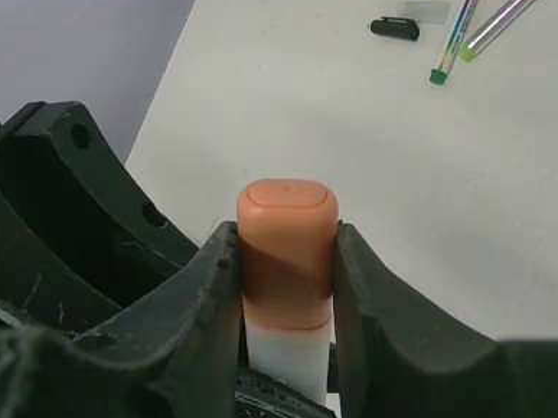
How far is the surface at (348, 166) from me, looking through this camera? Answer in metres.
0.416 metres
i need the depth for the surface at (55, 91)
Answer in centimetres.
67.6 centimetres
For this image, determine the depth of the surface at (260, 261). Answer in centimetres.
13.5 centimetres
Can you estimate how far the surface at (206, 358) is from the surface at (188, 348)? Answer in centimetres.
0.7 centimetres
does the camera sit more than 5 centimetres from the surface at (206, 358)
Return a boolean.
True
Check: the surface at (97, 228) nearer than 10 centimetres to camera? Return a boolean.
False
